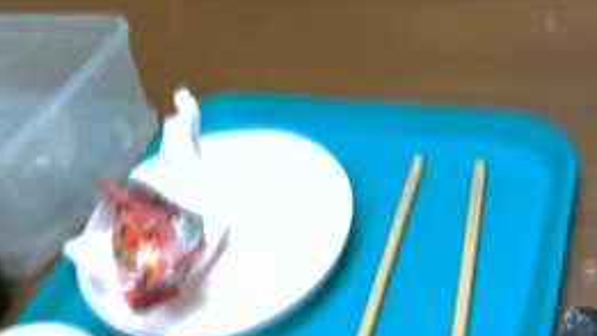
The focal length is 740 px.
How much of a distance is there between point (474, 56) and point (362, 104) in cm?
11.6

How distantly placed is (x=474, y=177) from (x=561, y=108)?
97 mm

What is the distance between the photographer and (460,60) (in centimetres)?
61.1

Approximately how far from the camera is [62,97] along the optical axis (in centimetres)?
49.6

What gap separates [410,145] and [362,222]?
0.078m

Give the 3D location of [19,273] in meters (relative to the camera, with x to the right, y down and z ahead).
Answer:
(-0.199, 0.076, 0.521)

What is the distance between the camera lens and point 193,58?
712mm

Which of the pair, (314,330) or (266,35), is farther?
(266,35)

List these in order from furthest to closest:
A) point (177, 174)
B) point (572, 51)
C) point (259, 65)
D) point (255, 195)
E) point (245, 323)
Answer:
point (259, 65)
point (572, 51)
point (255, 195)
point (177, 174)
point (245, 323)

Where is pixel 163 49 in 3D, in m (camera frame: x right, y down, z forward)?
(-0.137, -0.121, 0.738)

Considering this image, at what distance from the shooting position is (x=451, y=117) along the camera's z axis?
0.532 meters

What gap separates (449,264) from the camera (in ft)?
1.488

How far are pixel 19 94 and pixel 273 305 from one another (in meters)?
0.383

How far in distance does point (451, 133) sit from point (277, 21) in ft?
0.858

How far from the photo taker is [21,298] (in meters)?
0.508

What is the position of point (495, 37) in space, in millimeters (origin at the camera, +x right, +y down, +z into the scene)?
(159, -108, 626)

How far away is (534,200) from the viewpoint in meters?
0.476

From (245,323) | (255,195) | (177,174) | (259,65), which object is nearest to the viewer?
(245,323)

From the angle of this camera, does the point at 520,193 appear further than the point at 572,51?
No

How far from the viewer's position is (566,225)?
44.1 centimetres

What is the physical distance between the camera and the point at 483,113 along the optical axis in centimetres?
52.3

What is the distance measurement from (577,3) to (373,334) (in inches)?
14.30

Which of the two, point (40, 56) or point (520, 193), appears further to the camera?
point (40, 56)
